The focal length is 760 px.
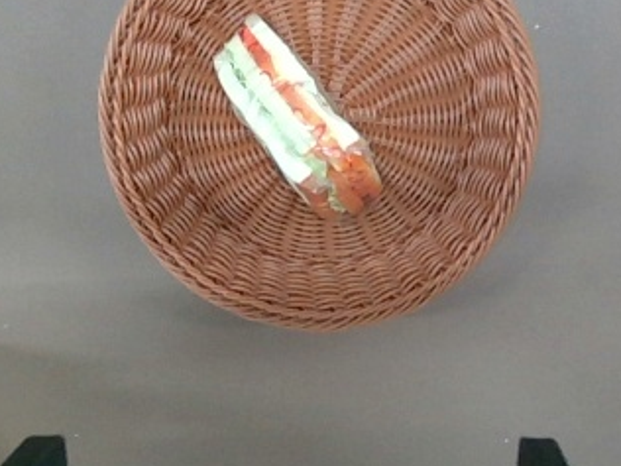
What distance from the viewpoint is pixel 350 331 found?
600 mm

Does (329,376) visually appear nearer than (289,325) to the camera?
No

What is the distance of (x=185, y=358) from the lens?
2.012 feet

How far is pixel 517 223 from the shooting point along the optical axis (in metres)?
0.571

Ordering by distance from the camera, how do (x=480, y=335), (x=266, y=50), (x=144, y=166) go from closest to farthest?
1. (x=266, y=50)
2. (x=144, y=166)
3. (x=480, y=335)

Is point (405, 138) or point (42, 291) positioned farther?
point (42, 291)

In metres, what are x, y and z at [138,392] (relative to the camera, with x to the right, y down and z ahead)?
(-0.136, 0.127, 0.623)

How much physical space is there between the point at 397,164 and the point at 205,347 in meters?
0.210

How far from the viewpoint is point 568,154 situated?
0.556 metres

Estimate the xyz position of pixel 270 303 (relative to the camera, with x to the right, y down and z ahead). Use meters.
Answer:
(-0.027, 0.049, 0.542)

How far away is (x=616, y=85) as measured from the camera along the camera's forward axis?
1.778 feet

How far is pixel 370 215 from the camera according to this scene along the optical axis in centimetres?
56.4

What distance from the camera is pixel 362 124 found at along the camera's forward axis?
1.788ft

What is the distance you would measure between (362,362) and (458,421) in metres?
0.093

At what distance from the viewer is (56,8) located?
1.804 ft

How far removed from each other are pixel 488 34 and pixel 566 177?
0.133 meters

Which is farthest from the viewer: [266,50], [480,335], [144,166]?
[480,335]

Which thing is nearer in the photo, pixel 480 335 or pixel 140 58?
pixel 140 58

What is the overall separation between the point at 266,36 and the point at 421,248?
187 mm

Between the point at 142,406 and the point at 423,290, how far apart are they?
0.253 m

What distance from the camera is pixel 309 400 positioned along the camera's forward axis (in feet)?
2.024

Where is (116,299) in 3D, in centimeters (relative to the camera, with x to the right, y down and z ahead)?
(-14.9, 5.1, 60.3)

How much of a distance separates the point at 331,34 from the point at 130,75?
0.461 feet
